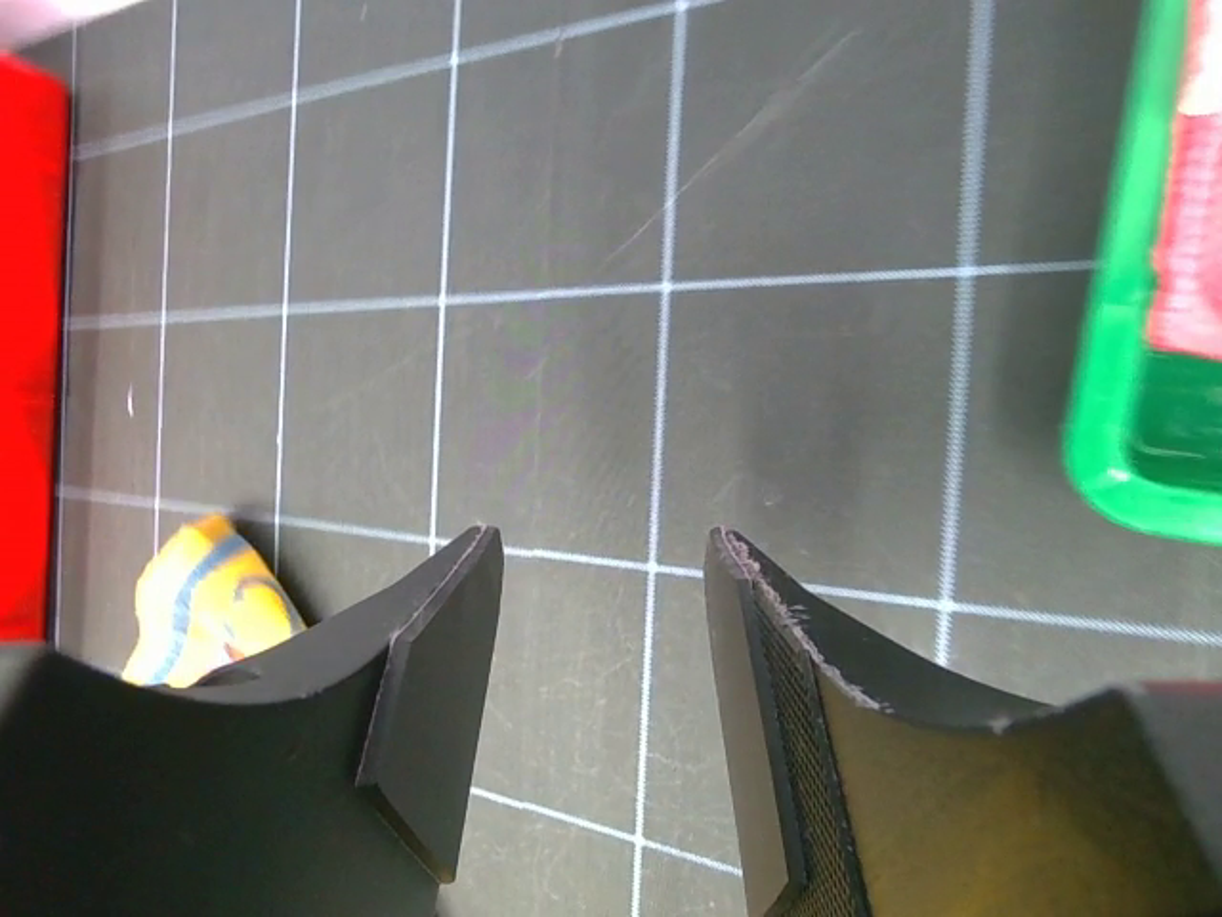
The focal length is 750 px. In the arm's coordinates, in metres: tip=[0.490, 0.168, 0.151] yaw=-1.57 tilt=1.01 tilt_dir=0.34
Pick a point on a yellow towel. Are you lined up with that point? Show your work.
Yellow towel: at (214, 606)
Going straight down, the gripper lands at: (779, 526)
Offset right in the picture ~ -0.271 m
Offset up in the picture ~ -0.047 m
Picture right, in the arm's axes = (cos(yaw), sin(yaw)) = (cos(-1.57), sin(-1.57)) = (0.001, -1.000)
Picture up, in the arm's axes = (-sin(yaw), cos(yaw)) = (1.000, 0.001)
Move = offset right * picture right + offset up * picture up = -0.271 * (0.001, -1.000) + (-0.047) * (1.000, 0.001) = (-0.047, 0.271) m
Target = tip + move = (0.490, 0.168) + (-0.047, 0.271) = (0.443, 0.439) m
Length of the move = sqrt((-0.047)**2 + 0.271**2) = 0.275 m
Lined up (within 0.02 m)? 0.275 >= 0.02, so no
